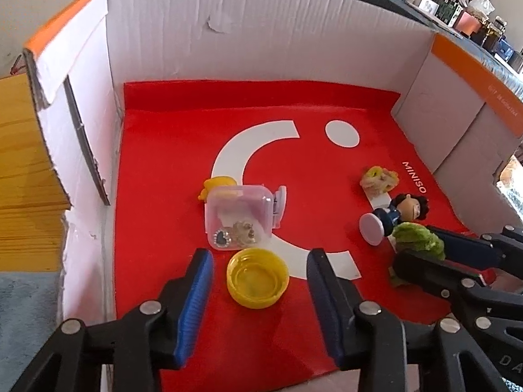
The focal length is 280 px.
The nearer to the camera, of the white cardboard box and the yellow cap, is the yellow cap.
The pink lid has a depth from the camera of 143 millimeters.
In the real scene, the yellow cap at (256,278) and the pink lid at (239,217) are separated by 33 millimeters, point to point.
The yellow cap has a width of 31 millimeters.
